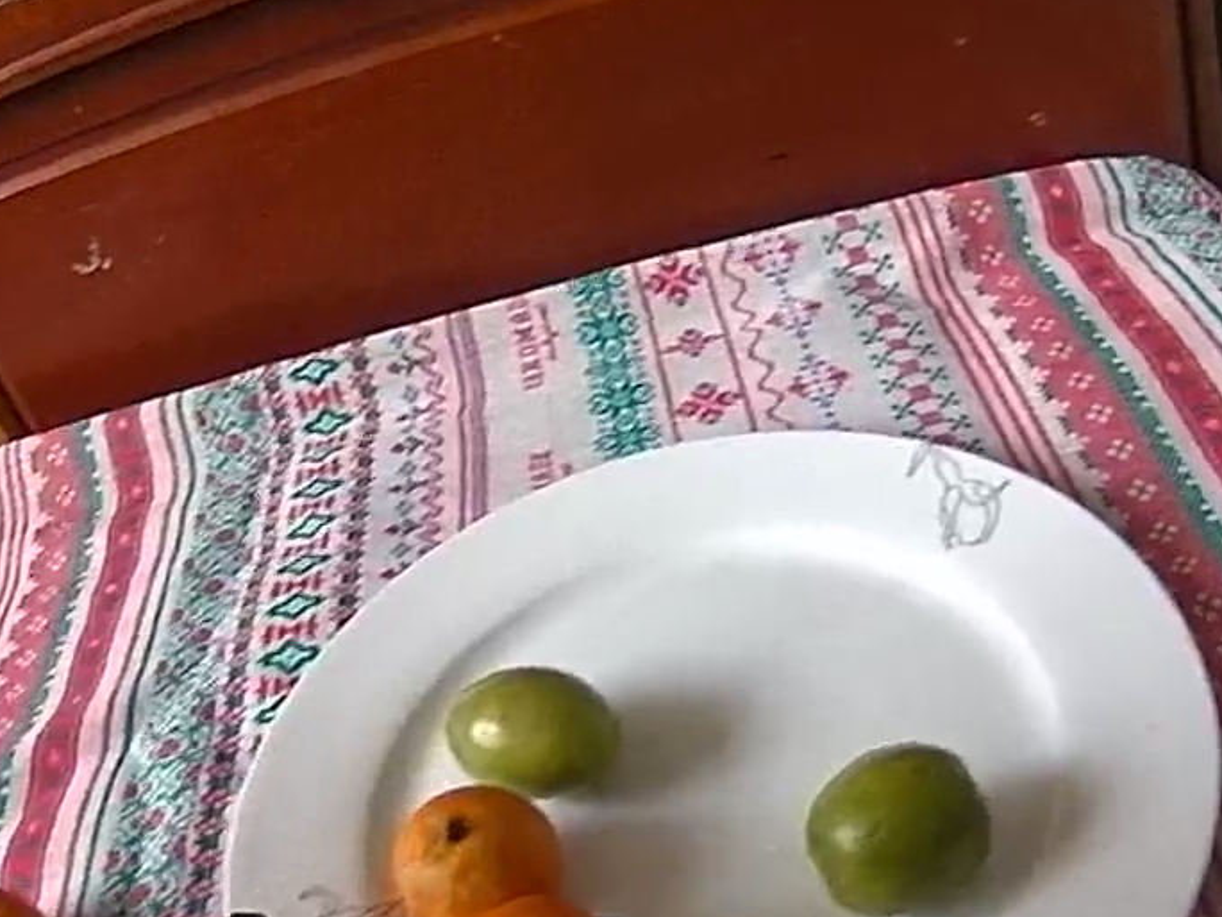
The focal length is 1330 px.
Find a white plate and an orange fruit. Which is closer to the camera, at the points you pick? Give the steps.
White plate: pixel (772, 606), depth ≈ 29.7 cm
Orange fruit: pixel (476, 849), depth ≈ 24.4 cm
Depths: 24.4 < 29.7
Closer to the camera: orange fruit
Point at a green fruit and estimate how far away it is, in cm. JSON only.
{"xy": [901, 824], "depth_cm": 21.2}
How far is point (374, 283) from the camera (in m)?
0.43
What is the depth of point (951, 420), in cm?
32.7
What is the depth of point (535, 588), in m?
0.32
